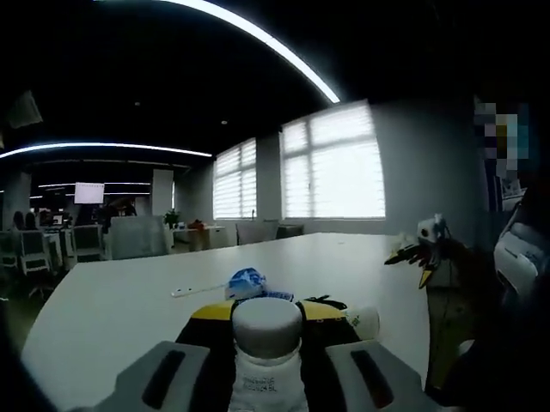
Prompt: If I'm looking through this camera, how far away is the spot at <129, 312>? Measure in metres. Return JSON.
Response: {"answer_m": 0.30}

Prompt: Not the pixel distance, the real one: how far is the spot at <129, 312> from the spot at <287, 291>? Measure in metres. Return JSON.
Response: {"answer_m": 0.45}

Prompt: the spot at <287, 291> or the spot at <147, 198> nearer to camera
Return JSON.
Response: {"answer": "spot at <287, 291>"}

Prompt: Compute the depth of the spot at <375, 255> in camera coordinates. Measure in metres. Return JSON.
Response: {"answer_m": 0.83}

